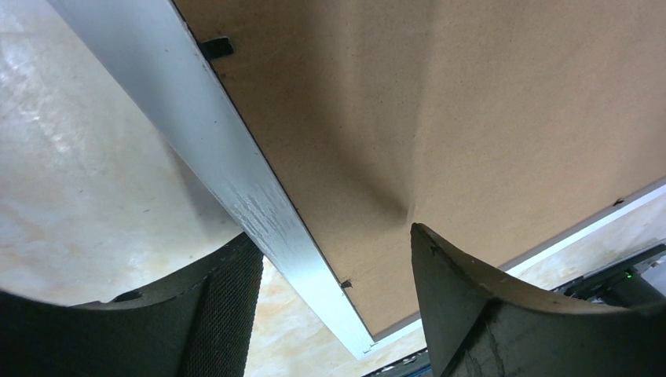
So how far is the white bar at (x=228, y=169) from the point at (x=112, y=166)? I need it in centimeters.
About 3.8 cm, straight-line.
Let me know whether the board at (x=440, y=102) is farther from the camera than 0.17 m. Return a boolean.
false
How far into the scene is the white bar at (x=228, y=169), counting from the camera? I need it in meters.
It's roughly 0.104 m from the lens.
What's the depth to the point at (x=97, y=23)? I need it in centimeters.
Maybe 7.2 cm.
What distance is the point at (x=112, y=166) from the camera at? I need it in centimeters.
Somewhere near 10.7 cm.
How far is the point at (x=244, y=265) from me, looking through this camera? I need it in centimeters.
That's 11.4 cm.
